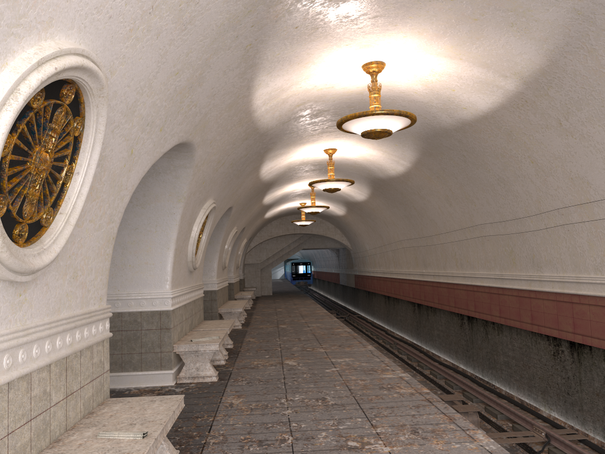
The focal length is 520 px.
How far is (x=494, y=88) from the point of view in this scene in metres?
6.58

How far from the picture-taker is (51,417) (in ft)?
10.2

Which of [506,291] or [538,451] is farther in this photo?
[506,291]

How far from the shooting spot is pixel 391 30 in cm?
569

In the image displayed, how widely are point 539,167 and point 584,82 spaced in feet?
6.60

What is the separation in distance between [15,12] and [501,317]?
939 centimetres

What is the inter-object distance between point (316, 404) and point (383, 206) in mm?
10589

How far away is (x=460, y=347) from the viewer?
40.0 feet

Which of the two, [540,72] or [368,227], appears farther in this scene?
[368,227]

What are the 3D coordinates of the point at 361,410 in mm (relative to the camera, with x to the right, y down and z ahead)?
(602, 1878, 5364)

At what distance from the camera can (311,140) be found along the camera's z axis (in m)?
10.4

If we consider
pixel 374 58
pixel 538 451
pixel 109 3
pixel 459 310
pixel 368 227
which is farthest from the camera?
pixel 368 227

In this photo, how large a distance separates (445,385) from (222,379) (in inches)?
215

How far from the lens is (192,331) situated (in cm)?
837

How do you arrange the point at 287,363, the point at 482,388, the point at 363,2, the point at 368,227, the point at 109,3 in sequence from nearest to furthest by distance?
the point at 109,3 < the point at 363,2 < the point at 287,363 < the point at 482,388 < the point at 368,227

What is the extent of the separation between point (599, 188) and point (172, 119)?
5.10m

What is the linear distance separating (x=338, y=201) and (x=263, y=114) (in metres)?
12.1

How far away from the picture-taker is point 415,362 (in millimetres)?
13218

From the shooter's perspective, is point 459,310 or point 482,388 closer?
point 482,388

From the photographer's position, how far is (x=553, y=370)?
8183 millimetres

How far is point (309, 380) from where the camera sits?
6.85 m

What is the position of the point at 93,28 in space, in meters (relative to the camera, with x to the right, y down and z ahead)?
(-1.07, -1.02, 2.69)

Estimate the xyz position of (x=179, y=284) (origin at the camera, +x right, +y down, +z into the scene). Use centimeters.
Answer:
(-179, 84, 761)
